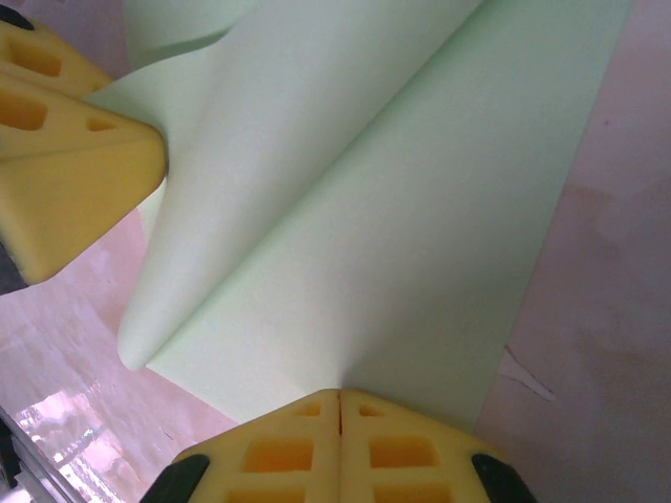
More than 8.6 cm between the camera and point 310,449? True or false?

false

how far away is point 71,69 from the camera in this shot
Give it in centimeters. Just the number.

9

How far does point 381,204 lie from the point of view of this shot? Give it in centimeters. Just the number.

7

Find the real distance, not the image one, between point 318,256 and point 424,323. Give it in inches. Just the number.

1

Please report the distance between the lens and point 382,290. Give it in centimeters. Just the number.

8

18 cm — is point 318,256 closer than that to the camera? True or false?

true

